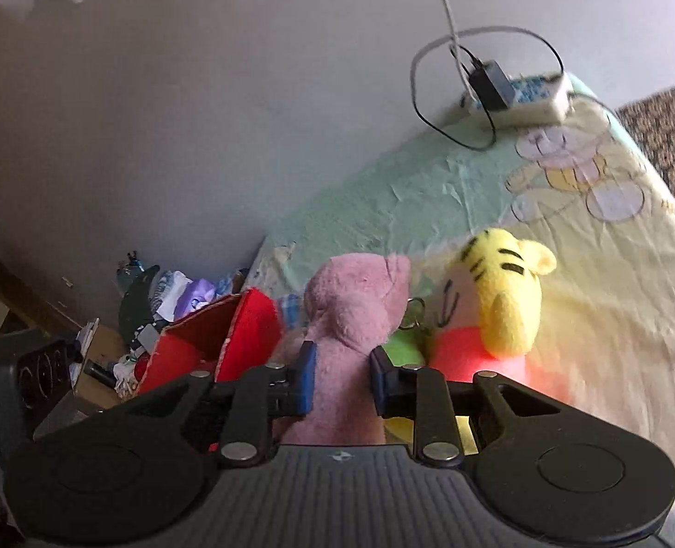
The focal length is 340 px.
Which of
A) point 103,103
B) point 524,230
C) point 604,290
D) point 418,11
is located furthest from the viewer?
point 103,103

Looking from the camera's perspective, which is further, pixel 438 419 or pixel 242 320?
pixel 242 320

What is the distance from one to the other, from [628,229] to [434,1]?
0.435 m

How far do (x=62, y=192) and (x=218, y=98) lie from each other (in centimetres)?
83.0

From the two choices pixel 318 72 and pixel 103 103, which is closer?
pixel 318 72

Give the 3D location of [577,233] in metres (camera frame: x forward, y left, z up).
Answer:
(0.270, -0.228, 0.038)

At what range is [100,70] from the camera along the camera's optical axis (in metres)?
0.560

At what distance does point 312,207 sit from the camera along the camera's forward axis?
0.762 m

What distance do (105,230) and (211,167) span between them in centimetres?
63.7

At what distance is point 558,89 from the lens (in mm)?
343

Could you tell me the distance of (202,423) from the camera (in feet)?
0.242

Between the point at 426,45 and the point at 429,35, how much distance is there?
18mm

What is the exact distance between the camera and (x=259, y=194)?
79.4cm

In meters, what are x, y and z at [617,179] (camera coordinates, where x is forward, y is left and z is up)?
(0.257, -0.285, 0.095)

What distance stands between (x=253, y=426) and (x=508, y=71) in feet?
2.017

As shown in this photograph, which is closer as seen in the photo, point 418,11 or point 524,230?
point 524,230

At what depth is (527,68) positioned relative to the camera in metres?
0.438

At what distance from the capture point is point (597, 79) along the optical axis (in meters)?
0.402

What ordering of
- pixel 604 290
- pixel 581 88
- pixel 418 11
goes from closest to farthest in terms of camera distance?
pixel 604 290 < pixel 581 88 < pixel 418 11

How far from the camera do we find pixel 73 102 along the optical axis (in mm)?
635

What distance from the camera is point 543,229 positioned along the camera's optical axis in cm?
30.3

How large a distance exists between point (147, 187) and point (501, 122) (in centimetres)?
87.8

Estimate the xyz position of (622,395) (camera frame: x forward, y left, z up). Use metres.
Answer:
(0.169, -0.199, -0.086)
